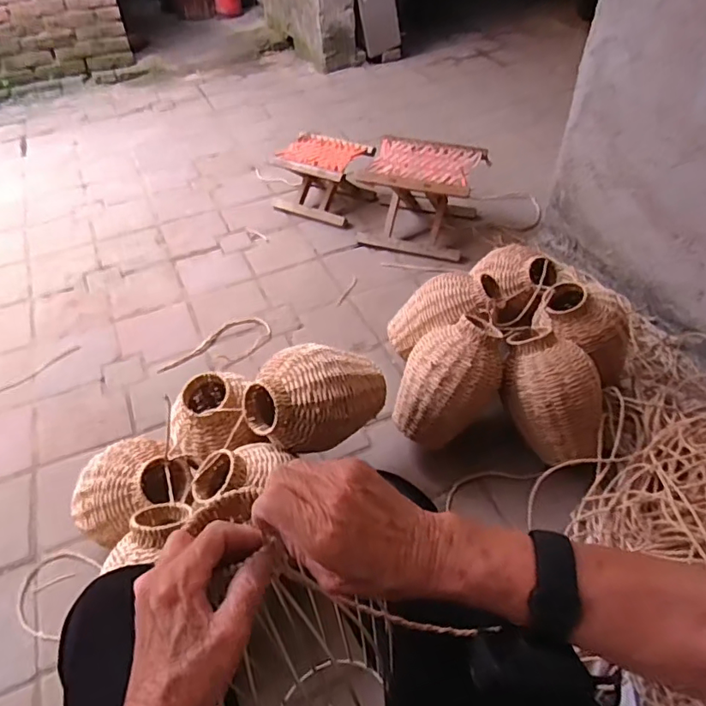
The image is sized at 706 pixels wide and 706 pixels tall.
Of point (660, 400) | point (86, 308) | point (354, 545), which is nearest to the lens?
point (354, 545)

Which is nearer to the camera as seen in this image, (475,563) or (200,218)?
(475,563)

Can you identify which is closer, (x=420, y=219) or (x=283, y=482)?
(x=283, y=482)

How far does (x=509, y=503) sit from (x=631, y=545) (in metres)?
0.215

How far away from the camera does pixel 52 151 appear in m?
2.247

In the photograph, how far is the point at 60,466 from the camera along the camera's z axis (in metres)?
1.082

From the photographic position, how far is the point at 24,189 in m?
1.985

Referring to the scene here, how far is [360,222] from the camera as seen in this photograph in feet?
5.882

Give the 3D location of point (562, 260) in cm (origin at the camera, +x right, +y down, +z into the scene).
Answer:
(64.8, -28.9, 162.7)

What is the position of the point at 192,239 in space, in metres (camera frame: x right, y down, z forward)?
(-0.533, -0.376, 1.706)

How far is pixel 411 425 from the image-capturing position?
102.8 centimetres

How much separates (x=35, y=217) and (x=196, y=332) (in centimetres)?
95.0

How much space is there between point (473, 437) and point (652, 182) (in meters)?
0.751

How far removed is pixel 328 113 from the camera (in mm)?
2520

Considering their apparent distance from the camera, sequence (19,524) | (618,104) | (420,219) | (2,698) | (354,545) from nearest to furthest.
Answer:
(354,545), (2,698), (19,524), (618,104), (420,219)

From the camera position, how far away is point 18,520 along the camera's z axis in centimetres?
99.7

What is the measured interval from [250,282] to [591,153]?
38.82 inches

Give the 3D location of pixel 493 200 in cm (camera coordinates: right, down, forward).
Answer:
(49.3, -53.4, 183.2)

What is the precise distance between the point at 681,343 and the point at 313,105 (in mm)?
2000

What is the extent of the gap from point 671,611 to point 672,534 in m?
0.645

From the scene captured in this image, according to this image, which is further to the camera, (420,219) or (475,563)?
(420,219)

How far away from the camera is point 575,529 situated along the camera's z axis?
0.969 meters

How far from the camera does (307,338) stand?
1.360 m
